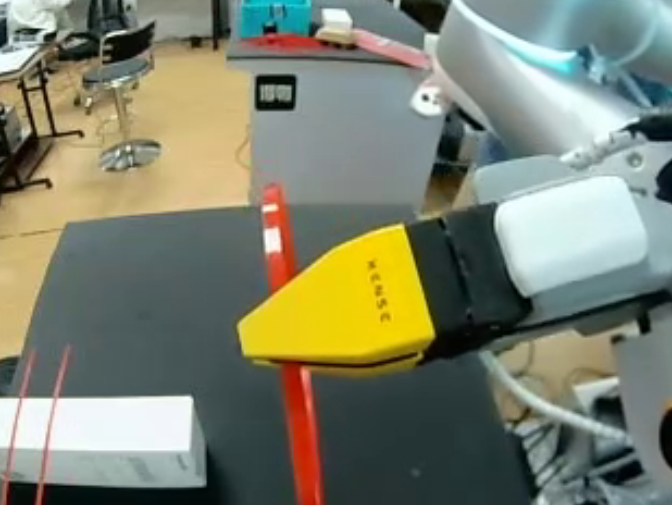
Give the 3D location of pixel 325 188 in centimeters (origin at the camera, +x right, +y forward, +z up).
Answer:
(-4.6, 199.3, 28.0)

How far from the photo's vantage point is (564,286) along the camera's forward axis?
87 millimetres

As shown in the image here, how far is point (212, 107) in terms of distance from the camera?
3.060 m

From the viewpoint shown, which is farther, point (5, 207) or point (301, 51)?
point (5, 207)

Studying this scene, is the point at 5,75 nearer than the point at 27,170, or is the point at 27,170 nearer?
the point at 5,75

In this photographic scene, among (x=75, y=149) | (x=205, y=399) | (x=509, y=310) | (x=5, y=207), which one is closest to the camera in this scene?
(x=509, y=310)

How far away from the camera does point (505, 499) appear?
48.6 cm

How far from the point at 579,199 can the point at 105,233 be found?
84.2 centimetres

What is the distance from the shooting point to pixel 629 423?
131 mm

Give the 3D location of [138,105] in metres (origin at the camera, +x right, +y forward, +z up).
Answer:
(-1.432, 3.082, 1.138)

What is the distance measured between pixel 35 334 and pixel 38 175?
2.259 metres

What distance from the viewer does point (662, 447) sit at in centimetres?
11.0

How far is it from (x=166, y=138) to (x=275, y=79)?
132.2cm

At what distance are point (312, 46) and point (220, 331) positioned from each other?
1423mm

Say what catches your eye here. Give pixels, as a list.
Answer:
- red tape (305, 414)

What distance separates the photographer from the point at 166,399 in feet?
1.413

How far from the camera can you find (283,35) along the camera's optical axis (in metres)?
1.728

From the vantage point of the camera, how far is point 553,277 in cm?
8.6
